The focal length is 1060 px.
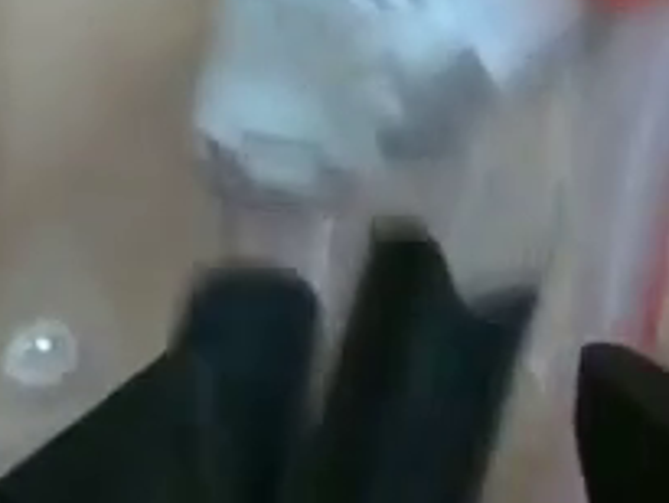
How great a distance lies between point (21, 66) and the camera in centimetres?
26.6

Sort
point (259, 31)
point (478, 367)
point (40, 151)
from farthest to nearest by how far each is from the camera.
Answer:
point (40, 151)
point (259, 31)
point (478, 367)

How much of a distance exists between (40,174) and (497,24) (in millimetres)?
128

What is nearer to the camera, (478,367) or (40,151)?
(478,367)

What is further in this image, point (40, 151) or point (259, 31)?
point (40, 151)

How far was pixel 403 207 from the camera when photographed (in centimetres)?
18.8

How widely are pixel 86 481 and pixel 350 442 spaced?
96mm

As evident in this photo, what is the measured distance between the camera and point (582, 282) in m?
0.179

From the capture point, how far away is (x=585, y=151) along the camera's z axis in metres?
0.183

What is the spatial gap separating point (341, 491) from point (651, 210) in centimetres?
6.9

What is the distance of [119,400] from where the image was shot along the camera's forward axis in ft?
0.299

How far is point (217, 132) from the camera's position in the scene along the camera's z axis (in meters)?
0.215

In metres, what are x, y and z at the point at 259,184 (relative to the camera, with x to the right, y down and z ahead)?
(-0.015, -0.014, 0.213)

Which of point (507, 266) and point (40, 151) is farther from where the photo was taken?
point (40, 151)

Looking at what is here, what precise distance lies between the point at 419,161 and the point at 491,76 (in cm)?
2.0

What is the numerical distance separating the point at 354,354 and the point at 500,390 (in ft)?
0.081

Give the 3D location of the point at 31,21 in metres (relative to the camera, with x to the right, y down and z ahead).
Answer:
(-0.079, -0.060, 0.273)

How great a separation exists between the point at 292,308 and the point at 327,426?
29mm

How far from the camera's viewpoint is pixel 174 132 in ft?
0.876

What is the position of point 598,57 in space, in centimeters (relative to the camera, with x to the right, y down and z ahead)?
(4.5, -3.3, 18.0)

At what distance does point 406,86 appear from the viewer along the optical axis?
17.8cm

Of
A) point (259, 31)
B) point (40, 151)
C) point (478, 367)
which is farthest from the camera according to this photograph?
point (40, 151)

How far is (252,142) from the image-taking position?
212 mm
